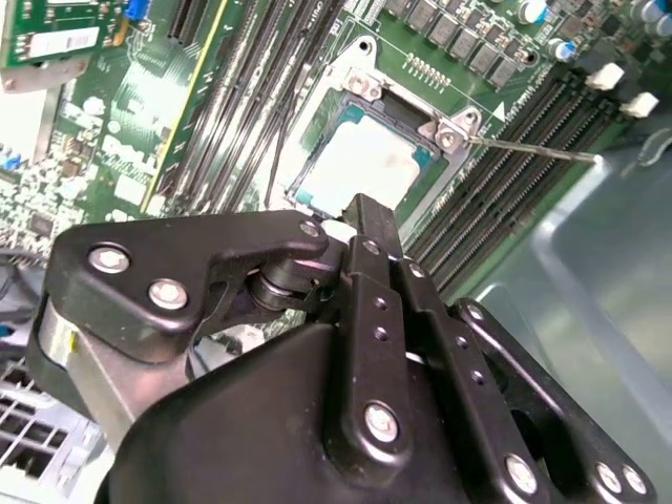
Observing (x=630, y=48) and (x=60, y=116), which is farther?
(x=60, y=116)

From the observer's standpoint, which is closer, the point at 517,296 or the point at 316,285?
the point at 316,285

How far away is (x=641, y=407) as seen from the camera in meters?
0.130

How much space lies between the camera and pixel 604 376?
0.477 ft

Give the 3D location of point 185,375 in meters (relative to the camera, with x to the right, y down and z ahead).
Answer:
(-0.025, 0.021, 0.070)

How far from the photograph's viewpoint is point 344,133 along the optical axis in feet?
0.599

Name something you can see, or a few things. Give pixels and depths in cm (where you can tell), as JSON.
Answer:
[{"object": "cpu", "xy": [368, 162], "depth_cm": 18.9}, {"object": "thin retention lever", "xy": [536, 150]}]

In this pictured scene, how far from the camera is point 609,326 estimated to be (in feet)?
0.502

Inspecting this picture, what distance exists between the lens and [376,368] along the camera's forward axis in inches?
2.84

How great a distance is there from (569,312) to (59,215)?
25.1cm

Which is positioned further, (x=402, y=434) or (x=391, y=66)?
(x=391, y=66)

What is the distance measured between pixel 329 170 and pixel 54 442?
0.214 m

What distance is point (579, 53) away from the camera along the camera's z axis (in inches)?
6.68

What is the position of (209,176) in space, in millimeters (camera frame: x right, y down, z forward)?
(-60, -35, 200)

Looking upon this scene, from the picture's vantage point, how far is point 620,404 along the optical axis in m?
0.136

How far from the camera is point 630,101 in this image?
165 millimetres

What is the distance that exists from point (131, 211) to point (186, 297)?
0.168 metres

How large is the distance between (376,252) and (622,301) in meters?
0.102
